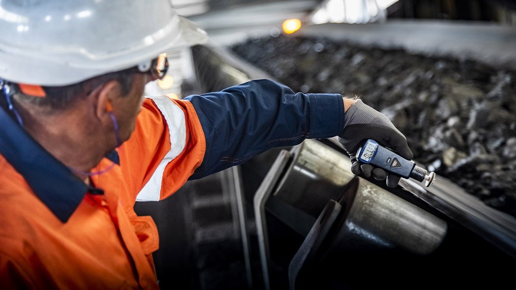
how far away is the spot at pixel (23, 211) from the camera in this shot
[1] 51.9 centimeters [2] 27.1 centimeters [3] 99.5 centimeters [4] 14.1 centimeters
3
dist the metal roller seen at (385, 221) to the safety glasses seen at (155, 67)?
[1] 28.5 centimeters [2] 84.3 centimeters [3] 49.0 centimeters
3
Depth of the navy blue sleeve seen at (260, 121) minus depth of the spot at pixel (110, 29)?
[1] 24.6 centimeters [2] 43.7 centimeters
1
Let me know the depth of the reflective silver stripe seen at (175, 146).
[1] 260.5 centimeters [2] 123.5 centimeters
2
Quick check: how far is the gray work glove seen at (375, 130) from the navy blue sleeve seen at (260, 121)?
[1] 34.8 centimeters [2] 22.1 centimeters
2
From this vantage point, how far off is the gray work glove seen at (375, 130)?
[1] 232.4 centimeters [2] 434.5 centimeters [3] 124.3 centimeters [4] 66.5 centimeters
3
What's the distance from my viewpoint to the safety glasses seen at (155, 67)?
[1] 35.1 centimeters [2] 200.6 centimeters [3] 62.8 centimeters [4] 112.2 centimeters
4
